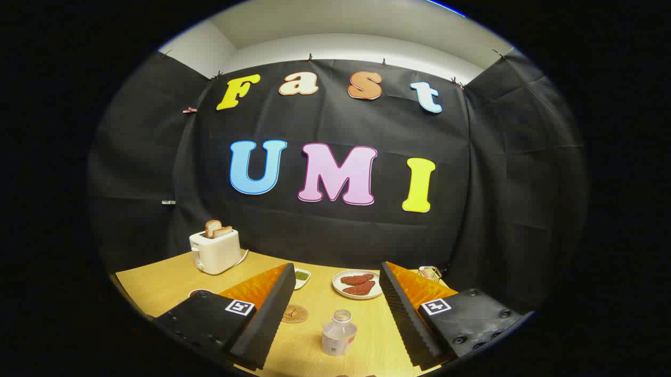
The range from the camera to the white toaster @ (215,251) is 0.470 m.
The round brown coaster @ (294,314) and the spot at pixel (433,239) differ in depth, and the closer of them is the round brown coaster @ (294,314).
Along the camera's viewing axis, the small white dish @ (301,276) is 0.554 m out.
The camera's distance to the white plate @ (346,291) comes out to 0.467 m.
